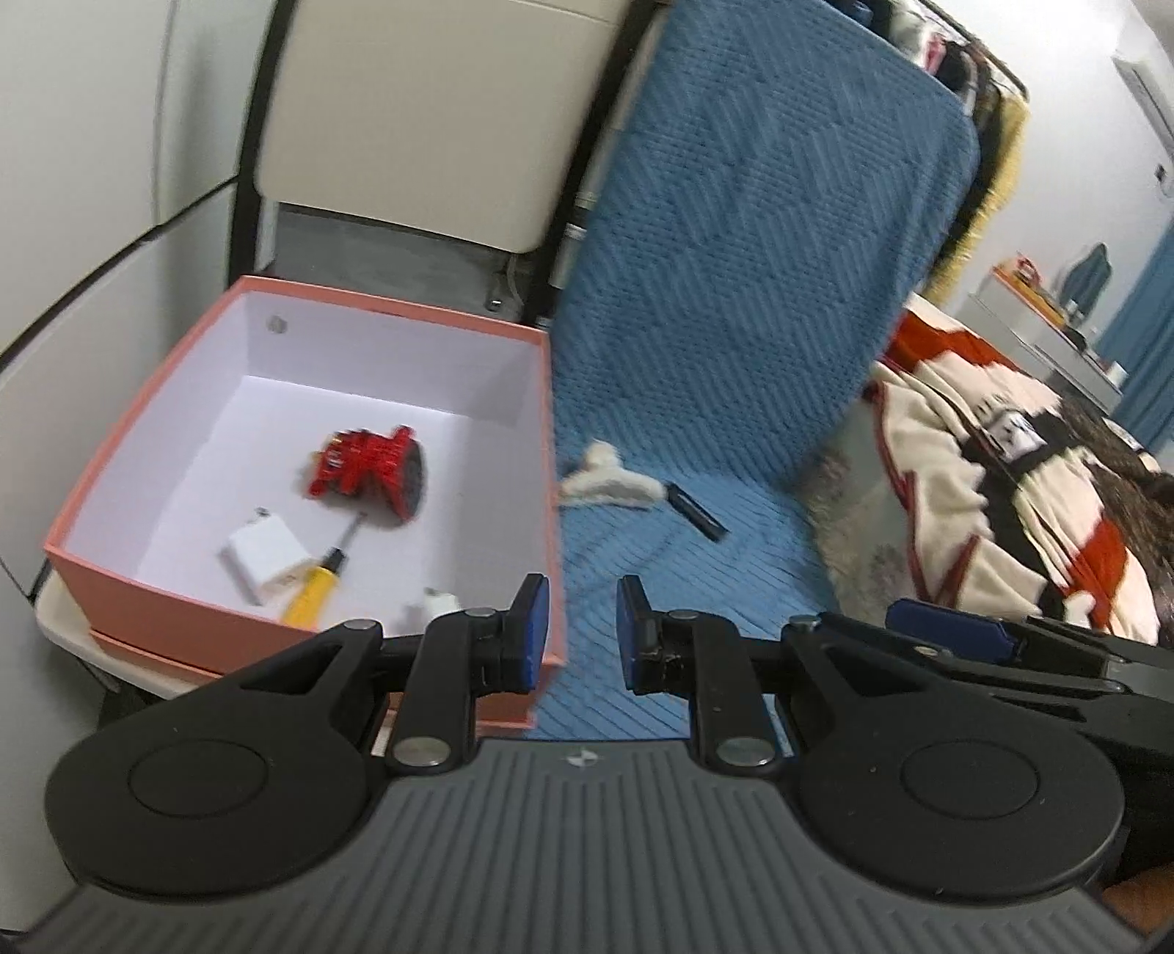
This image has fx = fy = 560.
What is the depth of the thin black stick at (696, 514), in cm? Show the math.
Real size ≈ 8.3 cm
Edge pixels: (664, 487), (724, 538)
Apparent size = √((724 - 664)² + (538 - 487)²) = 79 px
Depth = focal length × real size / apparent size = 560 × 8.3 / 79 = 58.8 cm
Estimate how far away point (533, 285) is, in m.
0.505
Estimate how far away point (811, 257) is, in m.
0.499
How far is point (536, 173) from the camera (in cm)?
44.8
